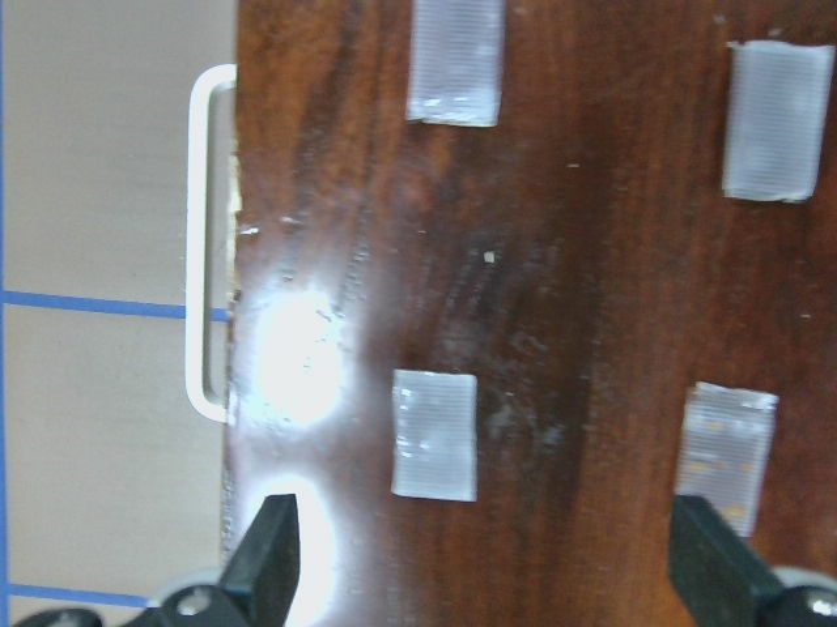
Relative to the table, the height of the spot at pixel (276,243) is 0 millimetres.
